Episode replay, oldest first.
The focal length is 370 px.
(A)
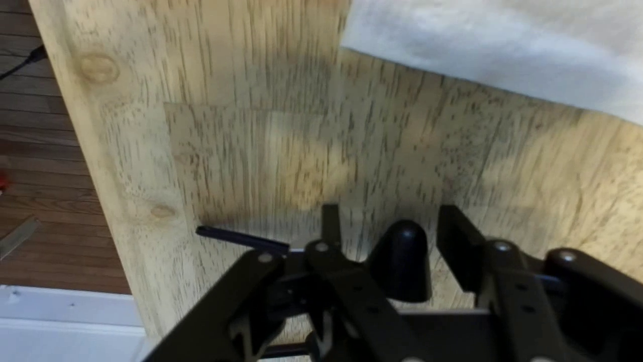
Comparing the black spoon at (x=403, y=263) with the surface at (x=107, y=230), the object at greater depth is the surface at (x=107, y=230).
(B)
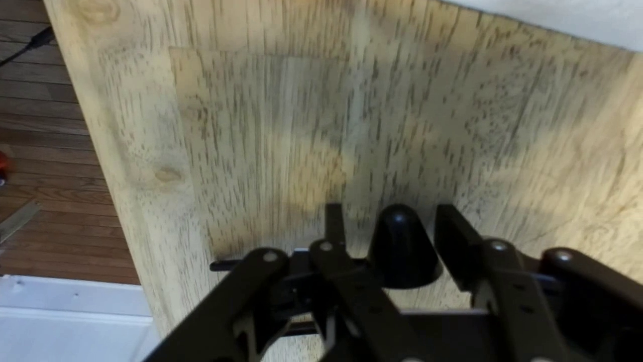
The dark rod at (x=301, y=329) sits 0.223 m from the camera.
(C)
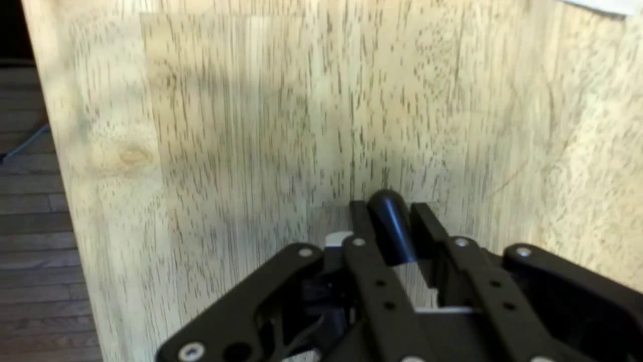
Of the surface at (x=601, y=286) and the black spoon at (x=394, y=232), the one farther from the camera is the black spoon at (x=394, y=232).
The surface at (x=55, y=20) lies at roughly 0.139 m from the camera.
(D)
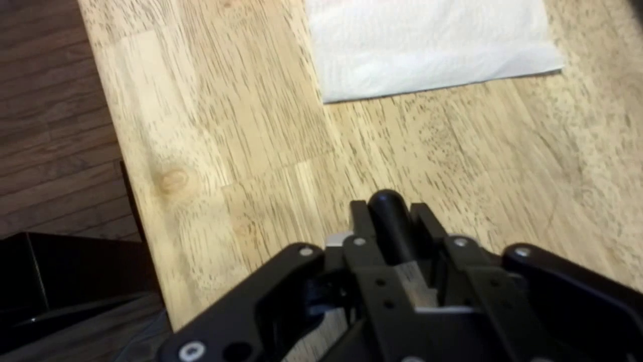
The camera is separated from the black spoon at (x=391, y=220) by 0.154 m.
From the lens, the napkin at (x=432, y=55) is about 0.209 m away.
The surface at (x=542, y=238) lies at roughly 0.193 m from the camera.
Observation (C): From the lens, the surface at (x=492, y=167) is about 0.178 m away.
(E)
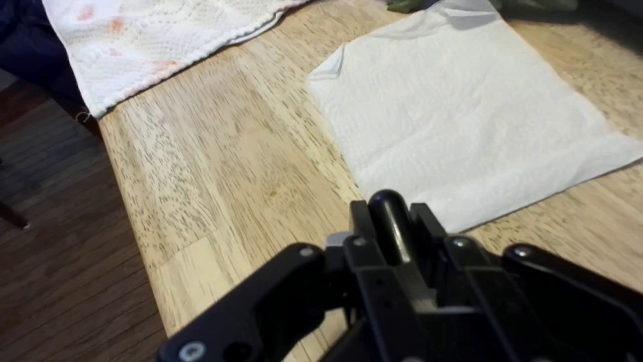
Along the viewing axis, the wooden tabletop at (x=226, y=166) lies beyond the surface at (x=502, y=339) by 0.145 m.
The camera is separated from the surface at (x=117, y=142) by 0.248 m.
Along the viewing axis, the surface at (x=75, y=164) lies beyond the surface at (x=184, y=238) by 1.266 m.
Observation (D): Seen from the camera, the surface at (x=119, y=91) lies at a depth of 0.197 m.
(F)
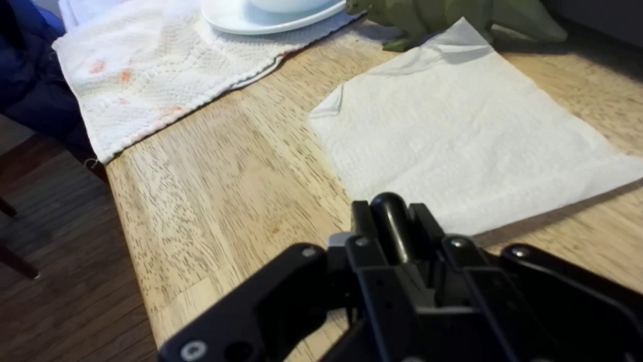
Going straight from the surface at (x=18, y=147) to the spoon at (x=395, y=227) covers 1.761 m.
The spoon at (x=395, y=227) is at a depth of 0.153 m.
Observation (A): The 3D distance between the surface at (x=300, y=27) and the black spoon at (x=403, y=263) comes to 0.103 m.
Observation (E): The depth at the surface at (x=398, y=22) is 0.265 m.
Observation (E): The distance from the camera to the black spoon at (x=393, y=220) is 0.155 m.
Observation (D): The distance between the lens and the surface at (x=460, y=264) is 0.113 m.
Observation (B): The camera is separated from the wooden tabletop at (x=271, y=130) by 0.146 m.
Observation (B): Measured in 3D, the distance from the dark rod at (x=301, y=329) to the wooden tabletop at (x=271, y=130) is 0.134 m.
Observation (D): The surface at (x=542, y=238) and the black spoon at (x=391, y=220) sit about 0.096 m from each other.
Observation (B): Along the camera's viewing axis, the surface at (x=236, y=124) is 0.145 m out.
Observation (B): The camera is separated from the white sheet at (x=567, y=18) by 0.119 m.
